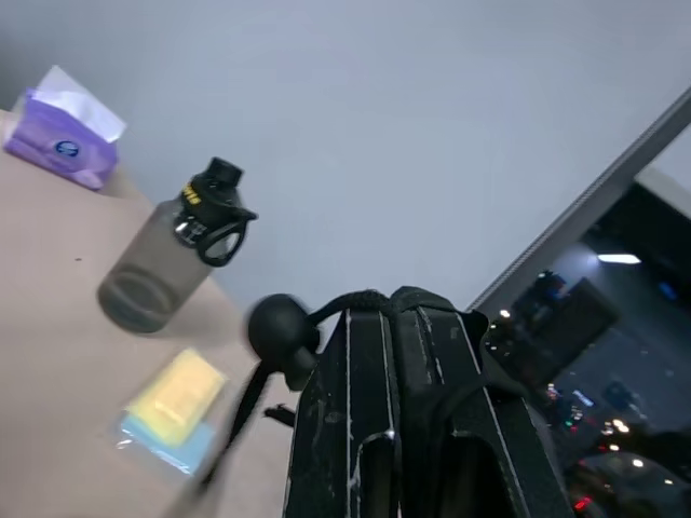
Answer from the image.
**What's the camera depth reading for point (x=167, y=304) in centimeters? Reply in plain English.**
The camera depth at point (x=167, y=304) is 41.5 cm.

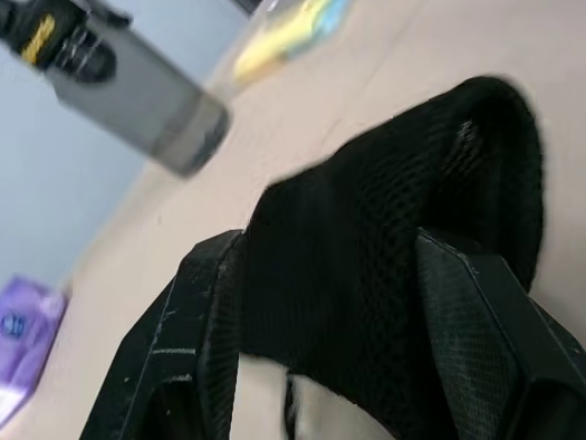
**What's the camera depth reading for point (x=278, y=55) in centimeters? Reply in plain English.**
The camera depth at point (x=278, y=55) is 39.0 cm.

